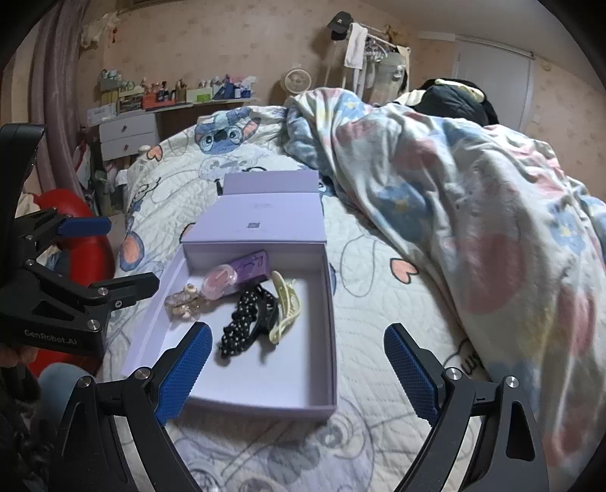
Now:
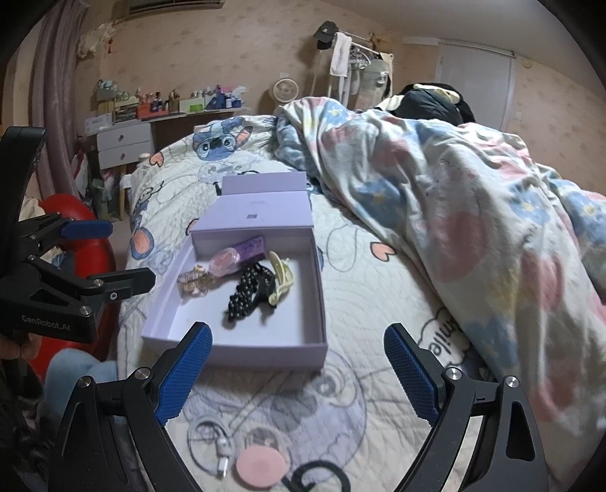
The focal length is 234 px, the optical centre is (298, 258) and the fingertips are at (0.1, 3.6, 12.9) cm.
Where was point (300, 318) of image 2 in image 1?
[306, 357]
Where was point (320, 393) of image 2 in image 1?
[324, 444]
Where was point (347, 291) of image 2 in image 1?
[362, 322]
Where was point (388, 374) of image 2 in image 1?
[401, 423]
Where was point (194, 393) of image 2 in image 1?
[183, 437]
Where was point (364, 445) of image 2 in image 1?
out of view
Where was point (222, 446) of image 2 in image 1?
out of view
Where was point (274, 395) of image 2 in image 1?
[272, 446]
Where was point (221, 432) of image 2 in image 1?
[213, 481]
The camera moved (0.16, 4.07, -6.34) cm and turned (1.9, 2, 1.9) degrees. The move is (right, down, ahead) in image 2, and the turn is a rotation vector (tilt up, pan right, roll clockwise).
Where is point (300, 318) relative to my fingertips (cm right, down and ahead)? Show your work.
Same point in image 1: (306, 357)
Lens distortion: too large to triangulate
Depth ~ 31.5 cm
Right of the camera = (x - centre x) * depth / focal length = (300 - 298) * 31.5 / 234 = 0.3 cm
Down from the camera = (y - centre y) * depth / focal length = (318 - 258) * 31.5 / 234 = 8.1 cm
From the fingertips = (right, down, depth) - fingertips = (0.3, 8.1, 31.5) - (0.1, 3.6, 12.9) = (0.2, 4.5, 18.6) cm
Between the fingers? no
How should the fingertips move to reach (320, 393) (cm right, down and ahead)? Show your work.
Same point in image 1: (324, 444)
Lens distortion: too large to triangulate
Depth ~ 24.6 cm
Right of the camera ~ 2.6 cm
Down from the camera ~ 16.1 cm
From the fingertips = (right, down, depth) - fingertips = (2.6, 16.1, 24.6) - (0.1, 3.6, 12.9) = (2.5, 12.5, 11.7) cm
Between the fingers? no
